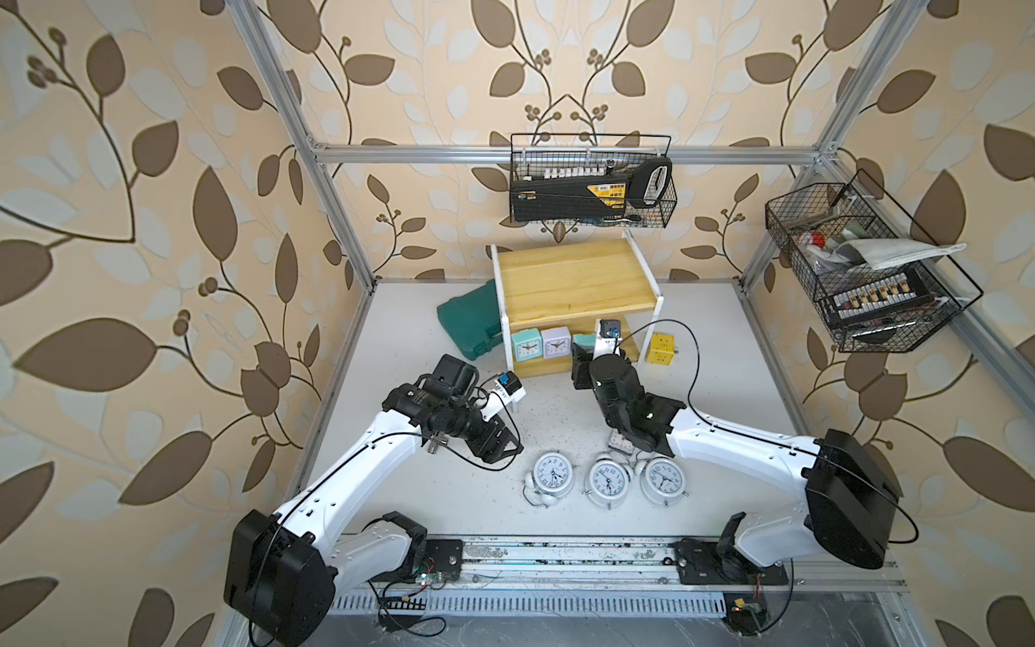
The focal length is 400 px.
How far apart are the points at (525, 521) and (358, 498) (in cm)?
44.2
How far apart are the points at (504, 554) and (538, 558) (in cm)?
6.5
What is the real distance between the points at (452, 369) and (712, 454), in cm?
39.6
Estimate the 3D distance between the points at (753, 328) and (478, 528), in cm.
90.6
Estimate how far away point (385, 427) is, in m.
0.52
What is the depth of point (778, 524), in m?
0.56
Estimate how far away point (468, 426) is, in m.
0.67
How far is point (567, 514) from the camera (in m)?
0.82
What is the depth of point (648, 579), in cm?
74.2
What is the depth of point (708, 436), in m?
0.54
